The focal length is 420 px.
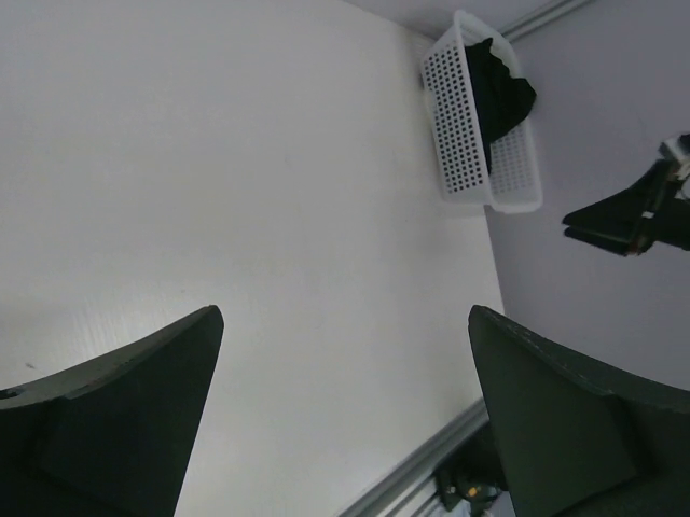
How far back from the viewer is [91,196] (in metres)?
0.37

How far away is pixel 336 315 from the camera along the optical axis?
55.8 cm

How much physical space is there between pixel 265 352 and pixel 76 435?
0.41 m

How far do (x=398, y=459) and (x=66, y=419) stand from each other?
1.986ft

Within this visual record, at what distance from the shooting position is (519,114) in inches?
34.07

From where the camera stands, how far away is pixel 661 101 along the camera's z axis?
73.7cm

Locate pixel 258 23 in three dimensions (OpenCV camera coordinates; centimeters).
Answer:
(-11.2, -30.4, 52.6)

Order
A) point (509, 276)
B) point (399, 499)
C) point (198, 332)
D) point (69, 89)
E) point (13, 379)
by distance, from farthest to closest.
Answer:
point (509, 276) → point (399, 499) → point (69, 89) → point (13, 379) → point (198, 332)

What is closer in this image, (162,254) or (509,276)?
(162,254)

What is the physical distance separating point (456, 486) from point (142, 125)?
0.68 metres

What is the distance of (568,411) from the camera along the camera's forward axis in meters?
0.08

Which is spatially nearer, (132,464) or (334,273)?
(132,464)

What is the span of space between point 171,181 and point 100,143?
0.07m

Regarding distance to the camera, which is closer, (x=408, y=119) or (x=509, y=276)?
(x=408, y=119)

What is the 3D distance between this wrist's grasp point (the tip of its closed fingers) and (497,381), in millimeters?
55

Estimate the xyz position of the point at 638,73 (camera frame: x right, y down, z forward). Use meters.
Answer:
(0.524, -0.345, 0.753)

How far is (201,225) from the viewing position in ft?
1.44

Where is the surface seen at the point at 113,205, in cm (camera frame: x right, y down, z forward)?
(-21.3, -5.5, 38.2)

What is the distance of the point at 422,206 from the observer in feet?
2.40

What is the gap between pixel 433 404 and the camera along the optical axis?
2.233 ft

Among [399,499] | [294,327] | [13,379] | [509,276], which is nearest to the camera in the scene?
[13,379]

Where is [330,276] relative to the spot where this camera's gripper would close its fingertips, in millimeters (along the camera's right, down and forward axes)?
(-21, -3, 410)

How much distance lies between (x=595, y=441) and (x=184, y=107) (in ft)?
1.55

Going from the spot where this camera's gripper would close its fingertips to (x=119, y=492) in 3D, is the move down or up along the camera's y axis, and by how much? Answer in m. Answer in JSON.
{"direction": "down", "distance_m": 0.029}

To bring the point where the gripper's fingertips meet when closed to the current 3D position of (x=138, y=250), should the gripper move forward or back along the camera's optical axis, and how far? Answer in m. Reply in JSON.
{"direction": "forward", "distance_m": 0.242}

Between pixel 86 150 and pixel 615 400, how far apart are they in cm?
42.8

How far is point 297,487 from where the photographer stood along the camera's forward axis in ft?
1.57
